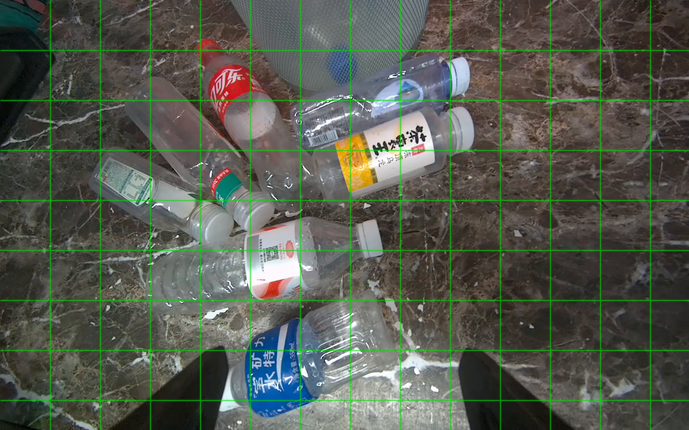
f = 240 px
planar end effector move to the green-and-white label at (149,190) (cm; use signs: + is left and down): [+19.8, -0.1]
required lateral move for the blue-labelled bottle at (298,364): left
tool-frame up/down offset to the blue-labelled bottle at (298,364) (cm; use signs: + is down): +8.9
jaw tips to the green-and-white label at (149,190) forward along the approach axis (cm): 18.1
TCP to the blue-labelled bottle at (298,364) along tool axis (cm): 5.9
